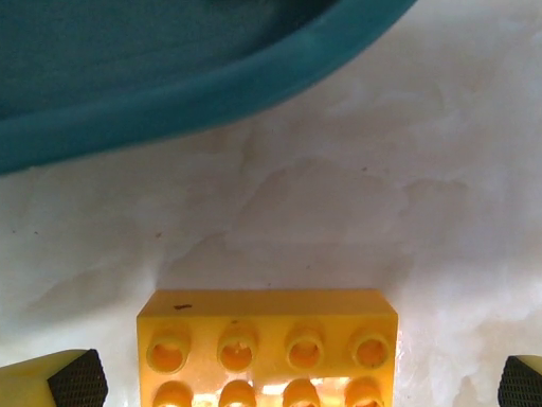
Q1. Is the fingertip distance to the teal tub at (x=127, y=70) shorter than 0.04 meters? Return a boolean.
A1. false

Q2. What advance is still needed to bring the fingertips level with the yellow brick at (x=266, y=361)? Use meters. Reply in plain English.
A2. The gripper's remaining advance to be level with the yellow brick at (x=266, y=361) is 0.007 meters.

